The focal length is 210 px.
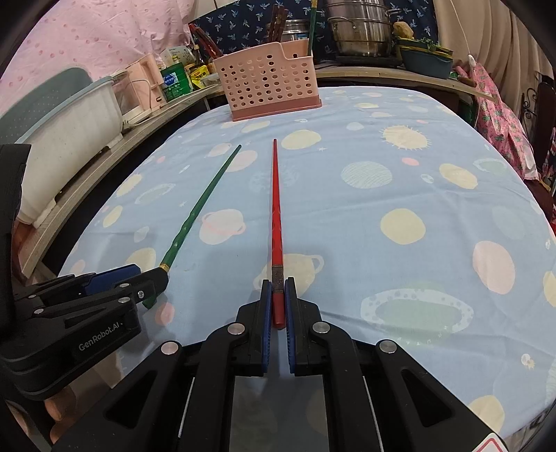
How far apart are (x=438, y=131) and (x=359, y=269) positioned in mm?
262

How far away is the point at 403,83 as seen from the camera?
50.1cm

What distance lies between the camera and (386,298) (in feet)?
0.356

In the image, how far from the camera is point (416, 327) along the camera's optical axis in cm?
9.2

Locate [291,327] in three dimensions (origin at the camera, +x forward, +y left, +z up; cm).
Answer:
(7.8, -0.4, -3.6)

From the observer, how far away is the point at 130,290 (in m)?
0.099

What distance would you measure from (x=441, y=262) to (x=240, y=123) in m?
0.385

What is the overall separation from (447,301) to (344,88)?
0.551 metres

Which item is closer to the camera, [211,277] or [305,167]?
[211,277]

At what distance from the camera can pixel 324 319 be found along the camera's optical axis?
0.363 feet

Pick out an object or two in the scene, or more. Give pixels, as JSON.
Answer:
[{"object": "dark blue patterned cloth", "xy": [240, 21]}]

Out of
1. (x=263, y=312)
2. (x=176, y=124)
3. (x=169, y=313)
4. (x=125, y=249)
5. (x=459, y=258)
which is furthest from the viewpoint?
(x=176, y=124)

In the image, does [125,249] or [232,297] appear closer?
[232,297]

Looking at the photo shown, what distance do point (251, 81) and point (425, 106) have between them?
34.4 centimetres

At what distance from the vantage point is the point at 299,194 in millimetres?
186

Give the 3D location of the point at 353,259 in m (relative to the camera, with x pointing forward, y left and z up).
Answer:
(0.131, -0.047, -0.016)

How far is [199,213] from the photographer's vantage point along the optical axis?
7.92 inches

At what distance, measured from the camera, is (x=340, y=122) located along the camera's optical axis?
0.908 ft
